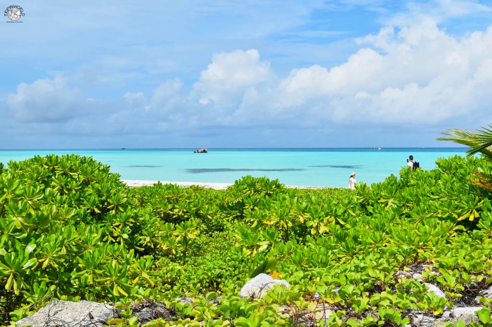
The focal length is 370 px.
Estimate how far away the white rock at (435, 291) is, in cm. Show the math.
Edge pixels: (424, 284), (446, 295)
Physical span: about 22.0 cm
Span in the image = sqrt((446 - 424)^2 + (295 - 284)^2) = 25 px
Depth = focal length * physical span / span in the image = 370 * 22.0 / 25 = 325.6 cm
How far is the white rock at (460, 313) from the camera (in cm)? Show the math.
Edge pixels: (442, 314), (482, 308)
Physical span: about 31.5 cm
Span in the image = sqrt((482 - 442)^2 + (314 - 308)^2) = 40 px
Depth = focal length * physical span / span in the image = 370 * 31.5 / 40 = 291.4 cm
